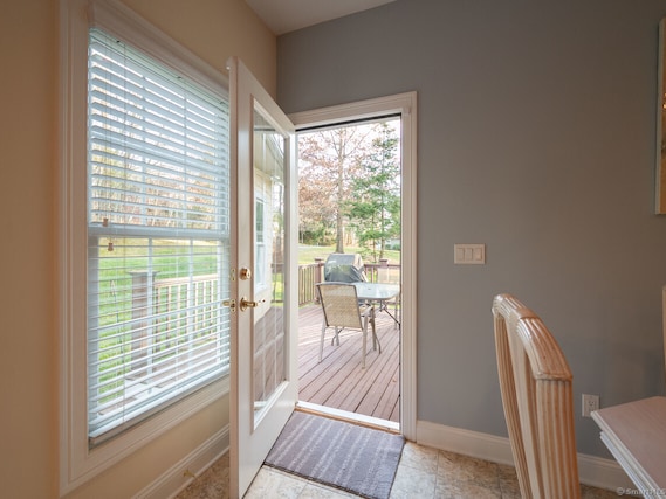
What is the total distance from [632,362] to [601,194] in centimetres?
81

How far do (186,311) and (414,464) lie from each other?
4.77 feet

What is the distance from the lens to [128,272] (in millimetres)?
1303

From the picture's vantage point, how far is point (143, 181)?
1.33 metres

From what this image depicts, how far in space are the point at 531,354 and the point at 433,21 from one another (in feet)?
6.58

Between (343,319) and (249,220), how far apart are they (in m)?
1.91

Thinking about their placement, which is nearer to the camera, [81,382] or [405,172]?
[81,382]

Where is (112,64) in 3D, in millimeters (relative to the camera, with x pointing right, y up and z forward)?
(-849, 715, 1211)

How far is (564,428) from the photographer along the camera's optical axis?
0.39 m

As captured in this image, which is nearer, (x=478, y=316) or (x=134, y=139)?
(x=134, y=139)

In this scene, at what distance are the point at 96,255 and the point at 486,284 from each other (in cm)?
181

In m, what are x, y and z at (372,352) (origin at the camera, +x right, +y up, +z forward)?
(0.46, -1.19, 3.53)

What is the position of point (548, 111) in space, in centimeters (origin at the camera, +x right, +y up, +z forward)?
(110, 70, 154)

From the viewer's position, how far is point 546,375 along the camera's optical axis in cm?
39

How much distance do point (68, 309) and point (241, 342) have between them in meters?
0.61

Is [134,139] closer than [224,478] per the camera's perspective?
Yes

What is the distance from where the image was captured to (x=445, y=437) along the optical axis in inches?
69.0

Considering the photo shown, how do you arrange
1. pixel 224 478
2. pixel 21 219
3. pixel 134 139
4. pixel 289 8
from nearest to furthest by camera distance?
pixel 21 219
pixel 134 139
pixel 224 478
pixel 289 8

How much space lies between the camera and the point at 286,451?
175 centimetres

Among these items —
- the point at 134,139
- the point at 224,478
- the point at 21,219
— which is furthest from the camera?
the point at 224,478

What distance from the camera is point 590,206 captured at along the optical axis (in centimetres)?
148

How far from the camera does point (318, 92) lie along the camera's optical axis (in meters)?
2.07

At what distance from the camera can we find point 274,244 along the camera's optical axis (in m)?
1.92
